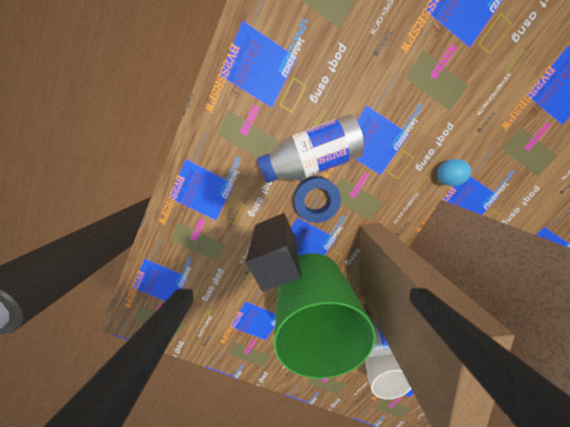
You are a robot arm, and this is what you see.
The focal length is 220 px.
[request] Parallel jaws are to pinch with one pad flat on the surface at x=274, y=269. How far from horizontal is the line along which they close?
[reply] ~90 degrees.
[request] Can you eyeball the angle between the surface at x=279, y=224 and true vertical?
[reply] ~0 degrees.
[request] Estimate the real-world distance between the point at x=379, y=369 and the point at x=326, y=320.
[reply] ~4.5 in.
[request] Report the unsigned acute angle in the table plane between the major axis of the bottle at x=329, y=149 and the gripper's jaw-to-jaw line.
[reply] ~21 degrees.
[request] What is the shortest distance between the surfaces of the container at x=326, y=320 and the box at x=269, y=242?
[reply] ~0.9 in.
